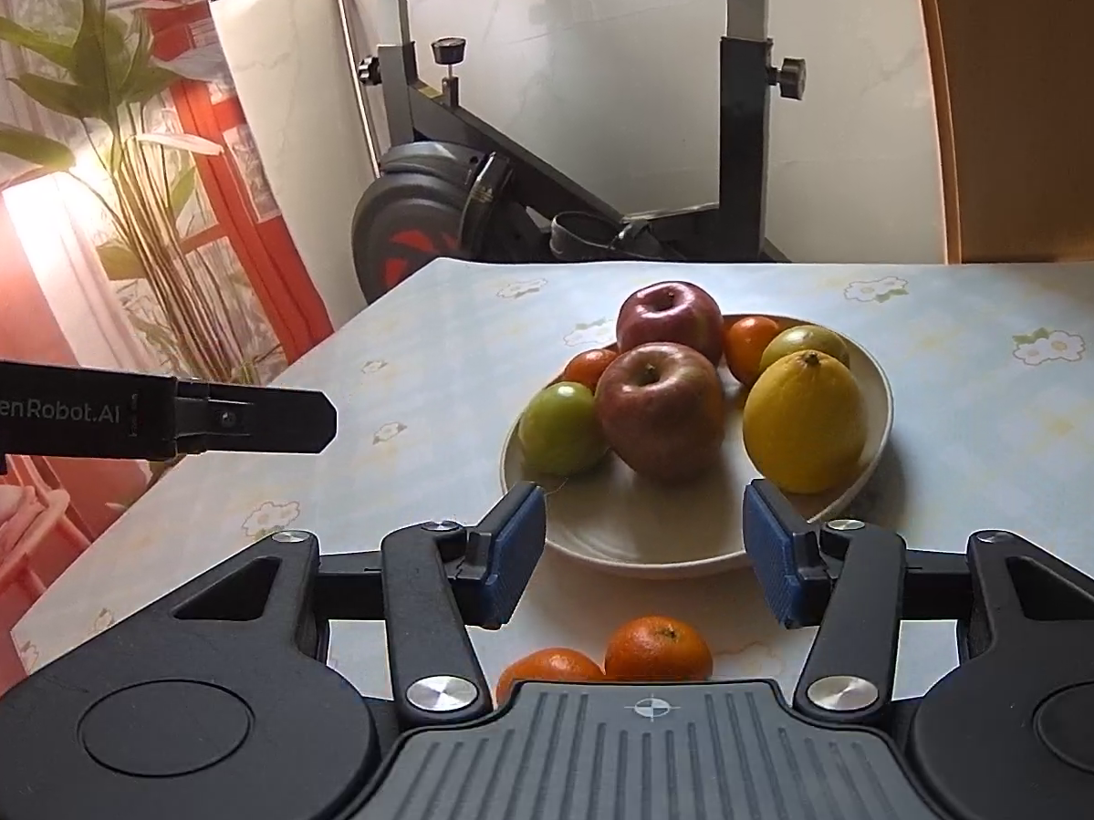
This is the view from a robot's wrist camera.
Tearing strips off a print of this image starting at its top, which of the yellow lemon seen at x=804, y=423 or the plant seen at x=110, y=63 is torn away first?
the plant
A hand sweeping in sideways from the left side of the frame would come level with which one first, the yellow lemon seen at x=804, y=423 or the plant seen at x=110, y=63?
the plant
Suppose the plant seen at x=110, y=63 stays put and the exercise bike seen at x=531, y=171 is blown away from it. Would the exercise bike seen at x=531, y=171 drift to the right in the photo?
yes
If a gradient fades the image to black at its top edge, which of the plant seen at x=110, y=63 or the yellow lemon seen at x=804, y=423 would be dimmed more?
the plant
